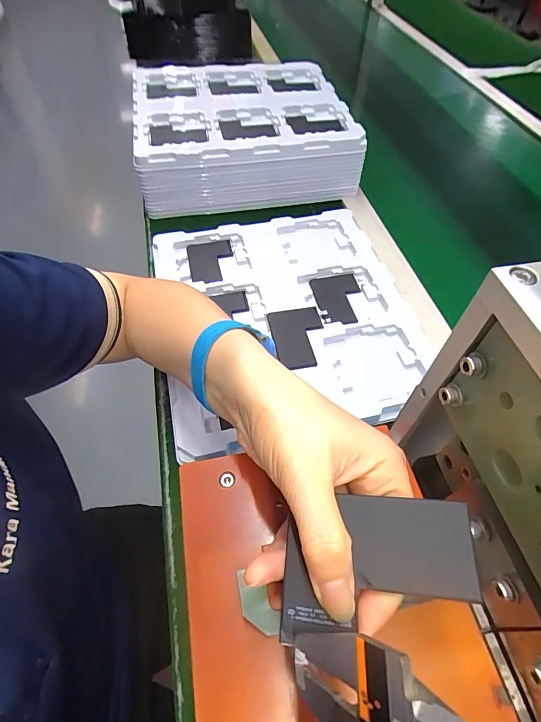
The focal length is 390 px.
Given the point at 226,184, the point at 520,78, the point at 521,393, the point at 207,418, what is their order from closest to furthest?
the point at 521,393 → the point at 207,418 → the point at 226,184 → the point at 520,78

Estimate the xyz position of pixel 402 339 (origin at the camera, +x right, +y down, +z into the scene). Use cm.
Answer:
(14.8, -2.4, 43.1)

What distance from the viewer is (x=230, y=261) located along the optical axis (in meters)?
0.502

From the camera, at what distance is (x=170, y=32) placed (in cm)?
130.9

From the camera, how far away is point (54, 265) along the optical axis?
0.967ft

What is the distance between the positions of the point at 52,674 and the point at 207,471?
5.85 inches

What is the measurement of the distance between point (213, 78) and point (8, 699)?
2.638 ft

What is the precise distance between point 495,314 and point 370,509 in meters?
0.097

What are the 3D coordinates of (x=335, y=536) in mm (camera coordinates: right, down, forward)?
(25, 68, 150)

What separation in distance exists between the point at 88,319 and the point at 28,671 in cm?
22.1

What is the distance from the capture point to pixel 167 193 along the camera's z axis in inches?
21.44

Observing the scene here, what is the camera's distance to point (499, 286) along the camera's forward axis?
0.468 ft

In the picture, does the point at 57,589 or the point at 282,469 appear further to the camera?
the point at 57,589

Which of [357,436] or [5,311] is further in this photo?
[5,311]

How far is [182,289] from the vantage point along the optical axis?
0.317m

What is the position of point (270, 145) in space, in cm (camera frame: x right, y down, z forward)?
(0.0, -29.5, 52.7)

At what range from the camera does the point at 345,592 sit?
151 millimetres

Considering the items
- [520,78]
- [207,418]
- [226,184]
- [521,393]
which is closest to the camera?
[521,393]

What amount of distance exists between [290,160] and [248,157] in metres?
0.059

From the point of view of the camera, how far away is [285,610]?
158 millimetres

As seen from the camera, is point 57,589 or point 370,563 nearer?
point 370,563

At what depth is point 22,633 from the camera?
20.9 centimetres
